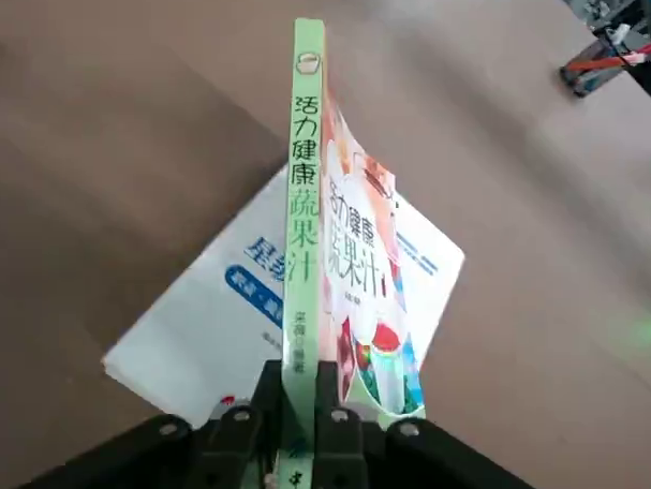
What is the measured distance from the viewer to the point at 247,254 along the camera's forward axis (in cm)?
27.0

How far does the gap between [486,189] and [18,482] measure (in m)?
0.515

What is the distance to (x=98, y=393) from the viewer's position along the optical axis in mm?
235

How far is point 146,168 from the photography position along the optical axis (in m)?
0.305

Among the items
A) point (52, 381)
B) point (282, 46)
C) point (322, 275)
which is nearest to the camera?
point (322, 275)

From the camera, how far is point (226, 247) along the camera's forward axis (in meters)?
0.267

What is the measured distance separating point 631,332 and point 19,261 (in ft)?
2.271

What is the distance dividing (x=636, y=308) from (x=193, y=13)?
69.2cm

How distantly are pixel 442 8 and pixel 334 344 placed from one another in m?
0.678

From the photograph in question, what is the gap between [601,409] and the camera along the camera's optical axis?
46.3 cm

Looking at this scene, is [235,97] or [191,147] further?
[235,97]

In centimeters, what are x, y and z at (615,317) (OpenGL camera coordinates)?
(39.4, -10.0, -56.2)

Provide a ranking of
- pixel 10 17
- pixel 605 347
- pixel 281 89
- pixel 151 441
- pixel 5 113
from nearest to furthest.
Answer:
pixel 151 441, pixel 5 113, pixel 10 17, pixel 281 89, pixel 605 347

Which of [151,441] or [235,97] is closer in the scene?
[151,441]

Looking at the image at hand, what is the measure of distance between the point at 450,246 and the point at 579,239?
35.0cm

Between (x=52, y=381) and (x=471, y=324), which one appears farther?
(x=471, y=324)

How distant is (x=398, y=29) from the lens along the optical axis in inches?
22.76

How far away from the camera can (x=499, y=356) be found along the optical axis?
414 millimetres

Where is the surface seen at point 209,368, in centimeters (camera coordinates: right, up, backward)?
(-6.5, -6.9, -23.2)

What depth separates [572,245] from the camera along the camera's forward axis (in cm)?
58.1

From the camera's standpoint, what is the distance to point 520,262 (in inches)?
19.65

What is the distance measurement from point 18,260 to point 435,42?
0.600 meters

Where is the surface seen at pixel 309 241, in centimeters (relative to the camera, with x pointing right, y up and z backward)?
(-0.6, 0.1, -15.3)
